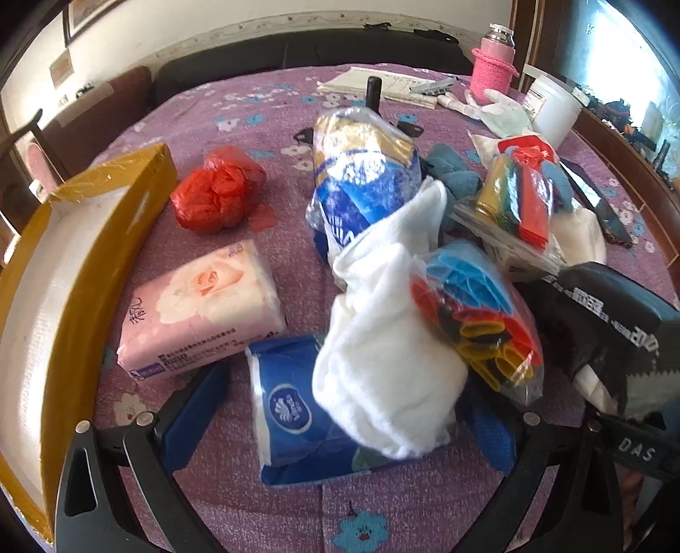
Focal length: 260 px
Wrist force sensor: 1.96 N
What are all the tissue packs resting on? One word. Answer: Table
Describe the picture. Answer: A gripper is over a cluttered table with a floral purple cloth, holding a white sock-like cloth among tissue packs, plastic bags and other household items.
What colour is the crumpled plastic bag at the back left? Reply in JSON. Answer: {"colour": "red"}
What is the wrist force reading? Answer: The wrist force sensor reads 1.96 N.
What distance separates the table near (272, 106) from the camera? Tell me briefly. Answer: 0.292 m or so.
